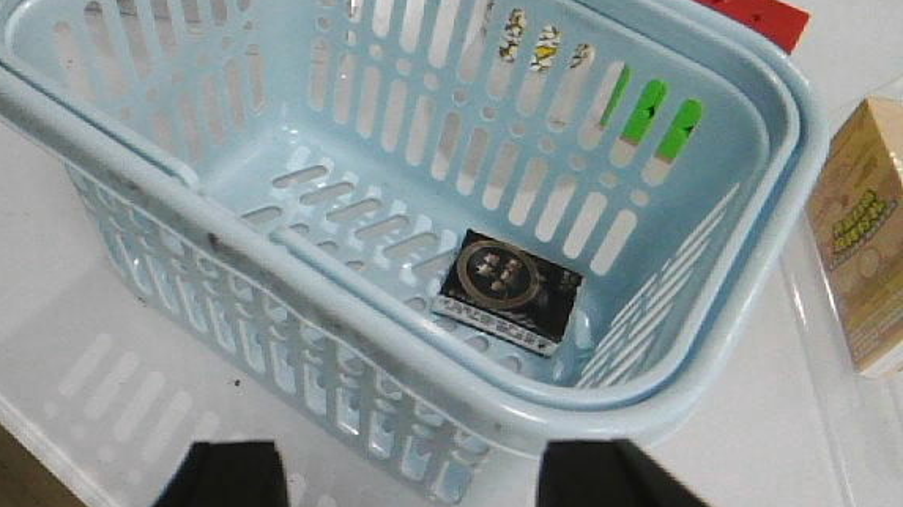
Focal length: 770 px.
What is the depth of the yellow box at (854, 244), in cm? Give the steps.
Physical size ≈ 16.0 cm
Edges: (854, 111), (854, 366)
Apparent size = 366 − 111 = 255 px
Depth = focal length × physical size / apparent size = 770 × 16.0 / 255 = 48.3 cm
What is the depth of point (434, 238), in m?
0.485
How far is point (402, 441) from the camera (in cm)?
34.3
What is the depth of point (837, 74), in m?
0.635
